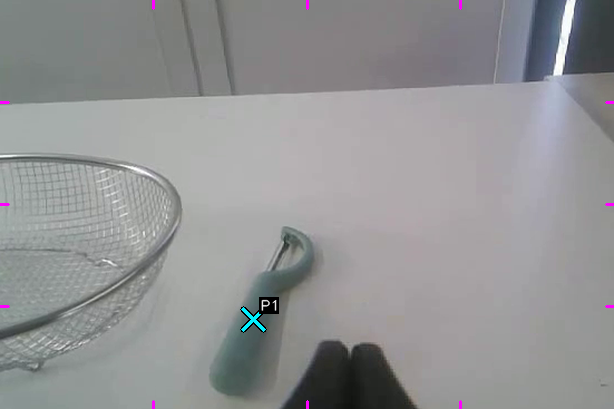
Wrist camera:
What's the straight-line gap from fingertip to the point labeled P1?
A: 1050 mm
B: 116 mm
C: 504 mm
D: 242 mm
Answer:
D
